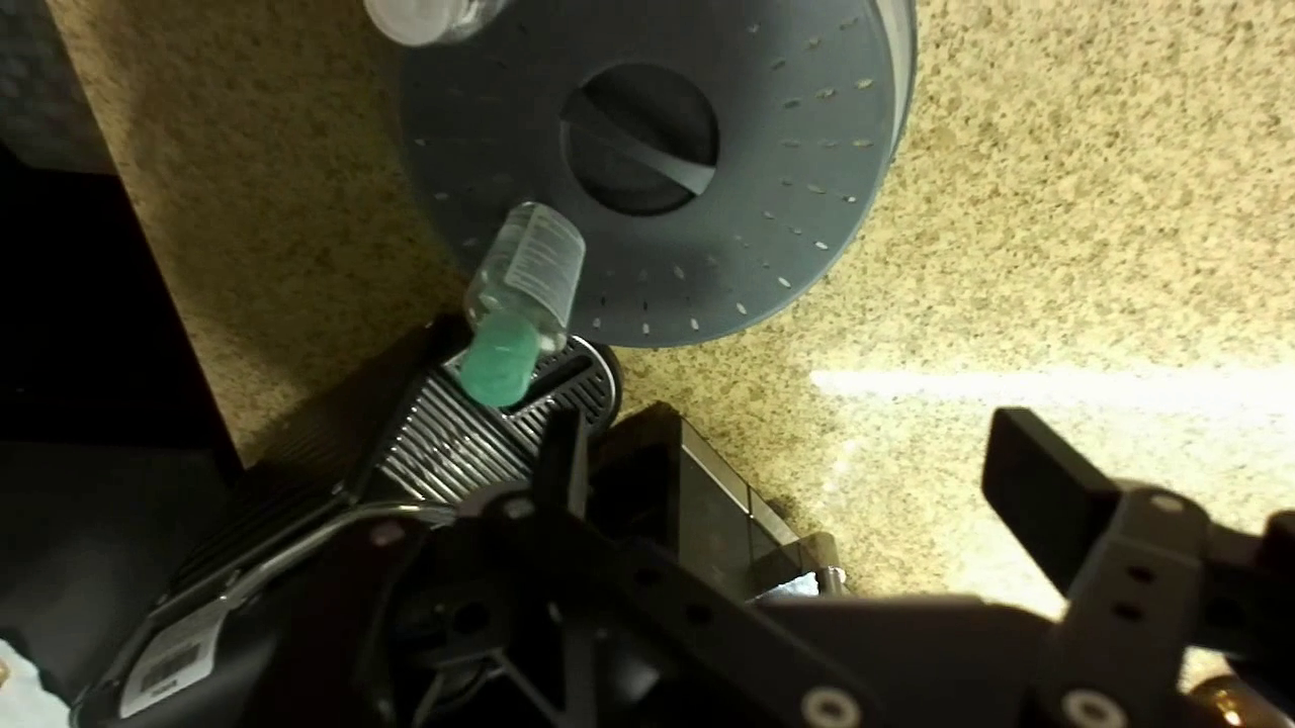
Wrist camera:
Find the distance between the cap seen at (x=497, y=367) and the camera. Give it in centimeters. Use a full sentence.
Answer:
Seen from the camera, the cap seen at (x=497, y=367) lies at a depth of 24.2 centimeters.
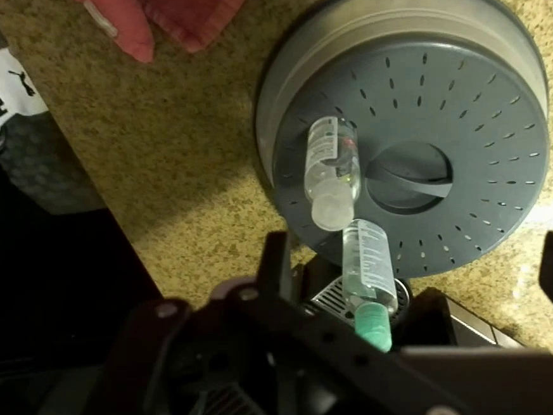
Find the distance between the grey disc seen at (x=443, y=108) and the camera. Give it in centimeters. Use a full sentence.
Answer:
Seen from the camera, the grey disc seen at (x=443, y=108) lies at a depth of 32.3 centimeters.
